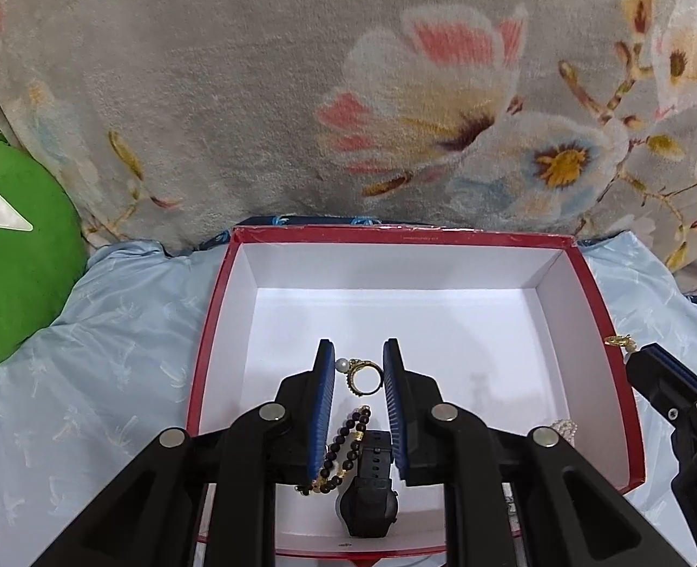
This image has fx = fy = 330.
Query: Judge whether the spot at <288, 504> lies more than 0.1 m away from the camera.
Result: Yes.
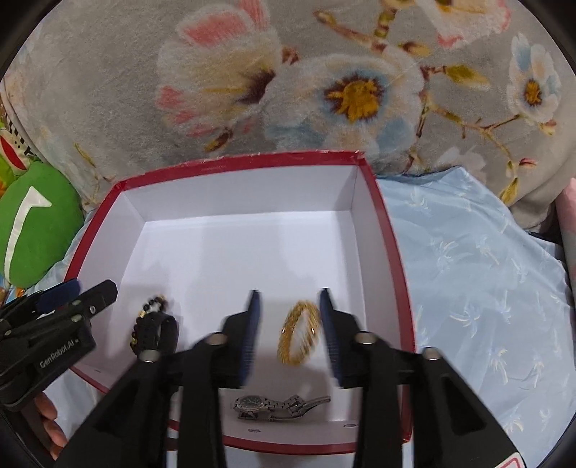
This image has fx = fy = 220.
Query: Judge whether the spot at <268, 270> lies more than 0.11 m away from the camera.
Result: Yes.
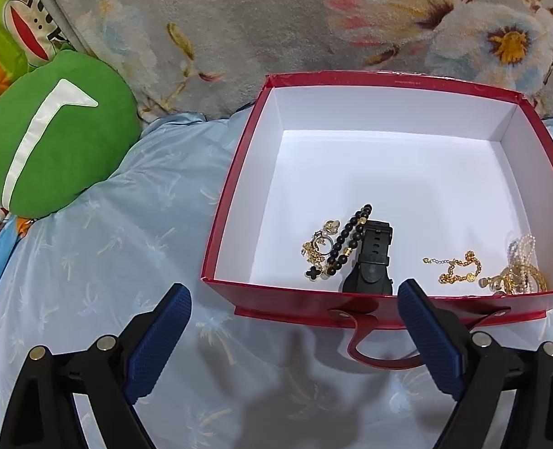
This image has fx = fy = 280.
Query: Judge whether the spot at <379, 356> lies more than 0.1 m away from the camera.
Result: Yes.
